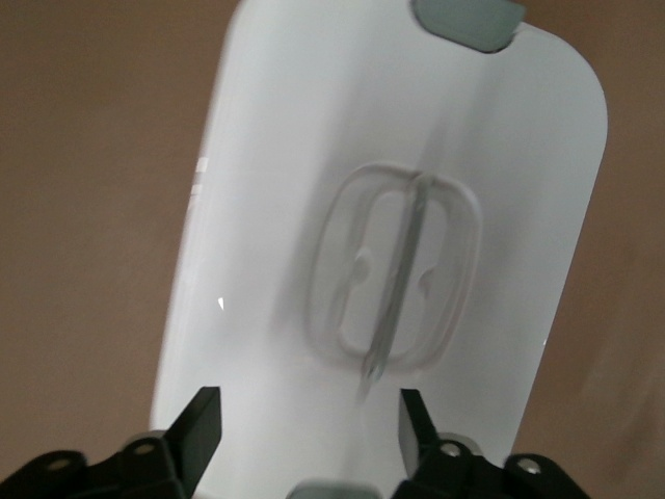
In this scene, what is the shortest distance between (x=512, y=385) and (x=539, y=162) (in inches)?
5.86

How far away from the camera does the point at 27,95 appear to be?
314 mm

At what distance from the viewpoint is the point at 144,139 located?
1.096 feet

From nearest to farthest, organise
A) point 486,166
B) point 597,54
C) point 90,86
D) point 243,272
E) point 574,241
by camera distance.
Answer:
1. point 243,272
2. point 486,166
3. point 574,241
4. point 90,86
5. point 597,54

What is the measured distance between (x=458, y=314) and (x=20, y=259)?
1.152ft

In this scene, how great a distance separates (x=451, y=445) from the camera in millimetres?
112

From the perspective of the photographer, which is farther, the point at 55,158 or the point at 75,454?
the point at 55,158

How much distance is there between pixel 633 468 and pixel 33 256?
0.682 m

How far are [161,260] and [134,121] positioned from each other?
11.8cm

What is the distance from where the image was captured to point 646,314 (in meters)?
0.453

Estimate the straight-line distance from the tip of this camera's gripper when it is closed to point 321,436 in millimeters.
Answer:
99

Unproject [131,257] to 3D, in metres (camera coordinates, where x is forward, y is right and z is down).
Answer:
(0.347, -0.177, 0.003)

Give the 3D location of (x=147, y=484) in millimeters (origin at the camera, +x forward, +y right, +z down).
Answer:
(91, -43, 53)

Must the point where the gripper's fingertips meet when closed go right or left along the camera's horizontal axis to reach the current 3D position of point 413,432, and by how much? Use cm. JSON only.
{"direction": "right", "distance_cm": 3.4}

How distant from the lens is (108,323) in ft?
1.155

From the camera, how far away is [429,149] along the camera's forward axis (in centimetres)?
23.9

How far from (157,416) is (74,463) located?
0.432 feet

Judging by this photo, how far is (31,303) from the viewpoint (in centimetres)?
33.8

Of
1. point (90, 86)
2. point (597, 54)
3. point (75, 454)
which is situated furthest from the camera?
point (597, 54)

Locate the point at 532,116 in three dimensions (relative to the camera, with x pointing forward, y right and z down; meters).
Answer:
(0.249, 0.122, -0.085)

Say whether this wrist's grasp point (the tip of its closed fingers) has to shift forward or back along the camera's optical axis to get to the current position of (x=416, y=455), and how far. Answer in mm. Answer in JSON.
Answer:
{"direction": "back", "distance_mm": 43}

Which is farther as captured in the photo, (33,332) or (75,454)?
(33,332)

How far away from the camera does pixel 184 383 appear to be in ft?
0.735

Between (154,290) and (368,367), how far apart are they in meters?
0.213

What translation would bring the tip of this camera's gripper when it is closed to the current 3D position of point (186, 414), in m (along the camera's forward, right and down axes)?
(-0.032, -0.039, -0.009)

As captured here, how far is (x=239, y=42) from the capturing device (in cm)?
20.6

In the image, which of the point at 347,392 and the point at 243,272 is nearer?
the point at 243,272
